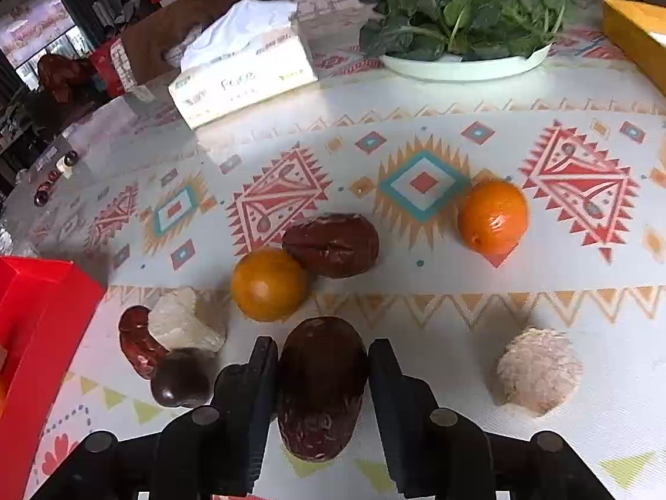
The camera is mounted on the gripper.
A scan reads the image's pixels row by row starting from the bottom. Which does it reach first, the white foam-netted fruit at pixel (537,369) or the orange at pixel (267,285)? the white foam-netted fruit
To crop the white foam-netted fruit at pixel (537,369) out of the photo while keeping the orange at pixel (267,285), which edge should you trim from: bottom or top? bottom
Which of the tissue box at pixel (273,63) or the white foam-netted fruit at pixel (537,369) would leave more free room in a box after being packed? the white foam-netted fruit
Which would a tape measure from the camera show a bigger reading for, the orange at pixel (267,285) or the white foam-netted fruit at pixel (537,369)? the orange
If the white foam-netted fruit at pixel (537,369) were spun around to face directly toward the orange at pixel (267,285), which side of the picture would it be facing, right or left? left
